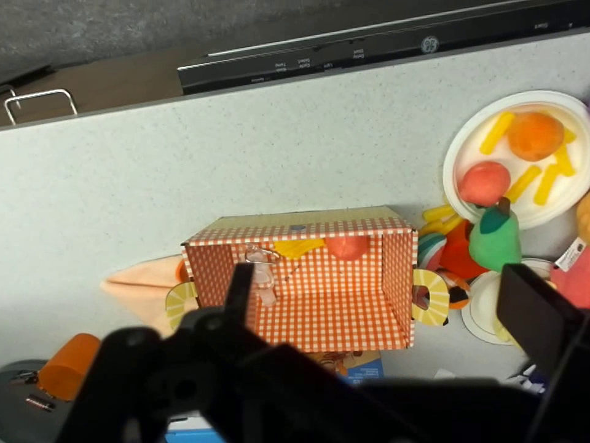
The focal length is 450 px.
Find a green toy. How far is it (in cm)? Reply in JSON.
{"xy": [493, 242], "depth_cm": 52.0}
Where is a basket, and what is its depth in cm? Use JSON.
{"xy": [343, 311], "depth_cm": 62.4}
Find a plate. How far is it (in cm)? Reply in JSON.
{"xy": [582, 165], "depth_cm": 53.2}
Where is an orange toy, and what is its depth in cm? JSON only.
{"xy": [534, 136], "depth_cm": 48.4}
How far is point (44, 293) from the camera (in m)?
0.71
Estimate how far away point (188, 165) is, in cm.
58.1
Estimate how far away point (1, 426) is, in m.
0.85
